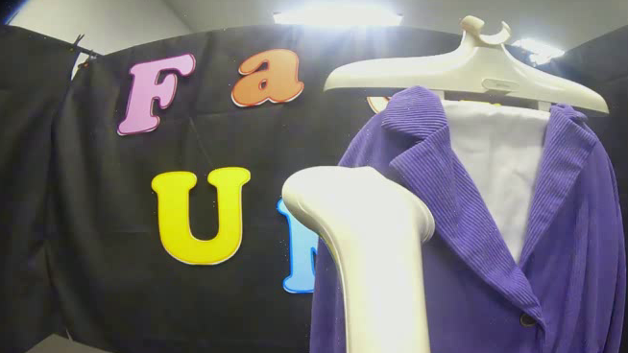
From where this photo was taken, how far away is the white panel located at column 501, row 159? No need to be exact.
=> 30 cm
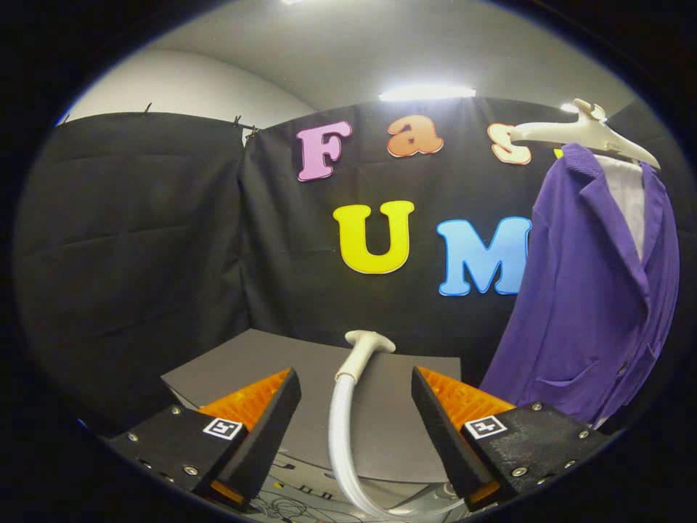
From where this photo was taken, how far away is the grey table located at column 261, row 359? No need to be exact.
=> 42 cm
